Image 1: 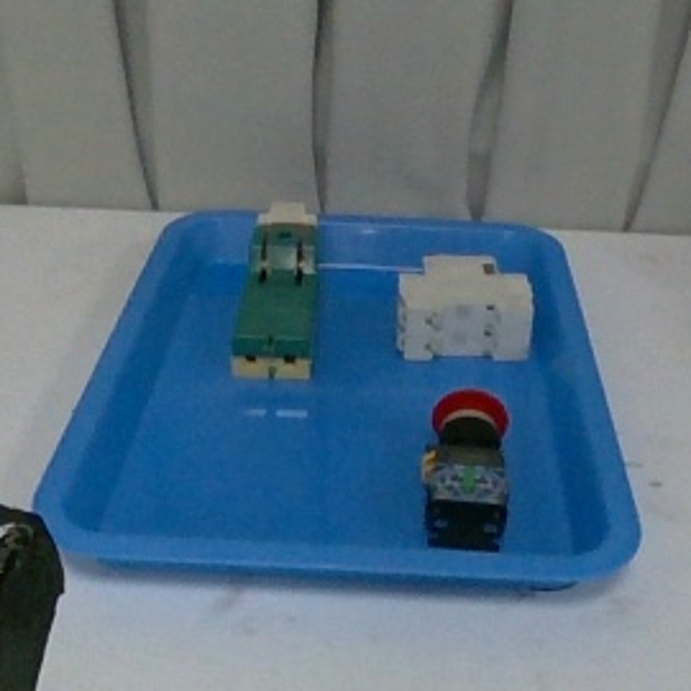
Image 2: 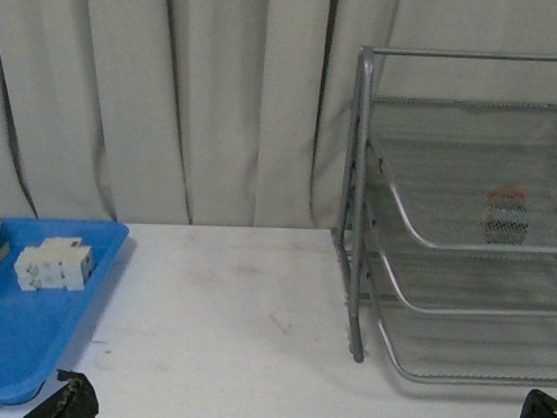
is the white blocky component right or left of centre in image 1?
right

